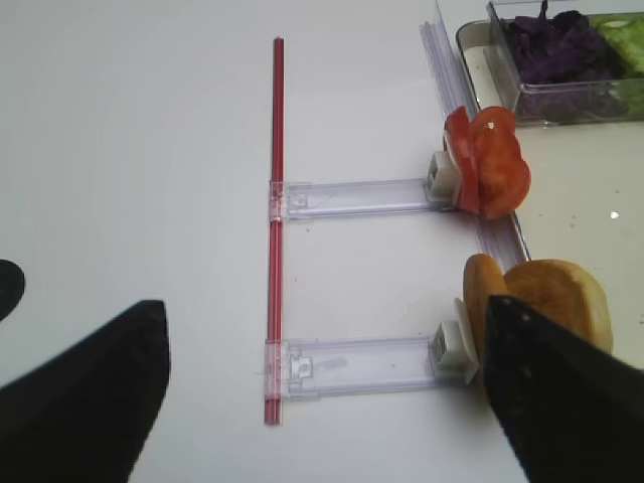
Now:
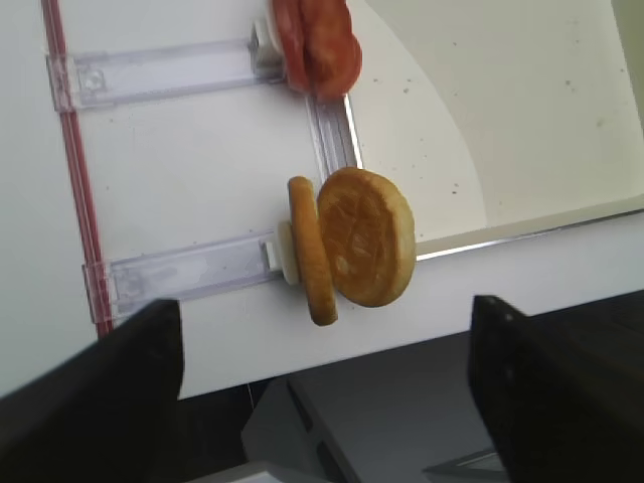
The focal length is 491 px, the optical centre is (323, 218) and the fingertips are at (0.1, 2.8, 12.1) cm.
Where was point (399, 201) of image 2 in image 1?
[585, 275]
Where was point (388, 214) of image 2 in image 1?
[576, 287]
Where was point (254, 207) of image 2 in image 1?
[423, 312]
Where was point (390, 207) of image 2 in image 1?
[577, 279]
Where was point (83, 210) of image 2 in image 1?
[273, 296]
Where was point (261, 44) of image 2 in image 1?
[439, 169]
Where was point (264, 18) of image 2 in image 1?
[444, 149]
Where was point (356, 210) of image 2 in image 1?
[537, 296]
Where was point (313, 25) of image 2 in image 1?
[483, 158]
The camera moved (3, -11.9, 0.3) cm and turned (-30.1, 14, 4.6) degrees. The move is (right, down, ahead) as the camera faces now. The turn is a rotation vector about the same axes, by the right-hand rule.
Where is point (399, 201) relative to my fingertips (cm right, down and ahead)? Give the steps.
In image 1: (585, 275)
Lens distortion: small
Without the rotation = (585, 275) rotated by (30.1, -14, -4.6) degrees = (453, -6)
Disparity in y = -6 - 201 = -207 px
Pixels from centre = -6 - 218 = -224 px
Depth = (focal length * move down - pixels from centre * move ahead) / disparity = (491 * (-11.9) - (-224) * 0.3) / (-207) = (-5842.9 - (-67.2)) / (-207) = -5775.7 / (-207) = 27.9 cm
Right of the camera = (x - centre x) * depth / focal length = (399 - 323) * 27.9 / 491 = 4.3 cm
Down from the camera = (y - centre y) * depth / focal length = (201 - 218) * 27.9 / 491 = -1.0 cm
Offset = (right, down, depth) - fingertips = (4.3, -1.0, 27.9) - (0.1, 2.8, 12.1) = (4.2, -3.8, 15.8) cm
Would the fingertips close on that exact spot? no
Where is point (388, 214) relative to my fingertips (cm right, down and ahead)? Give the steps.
In image 1: (576, 287)
Lens distortion: small
Without the rotation = (576, 287) rotated by (30.1, -14, -4.6) degrees = (444, 7)
Disparity in y = 7 - 214 = -207 px
Pixels from centre = 7 - 218 = -211 px
Depth = (focal length * move down - pixels from centre * move ahead) / disparity = (491 * (-11.9) - (-211) * 0.3) / (-207) = (-5842.9 - (-63.3)) / (-207) = -5779.6 / (-207) = 27.9 cm
Right of the camera = (x - centre x) * depth / focal length = (388 - 323) * 27.9 / 491 = 3.7 cm
Down from the camera = (y - centre y) * depth / focal length = (214 - 218) * 27.9 / 491 = -0.2 cm
Offset = (right, down, depth) - fingertips = (3.7, -0.2, 27.9) - (0.1, 2.8, 12.1) = (3.6, -3.0, 15.8) cm
Would the fingertips close on that exact spot? no
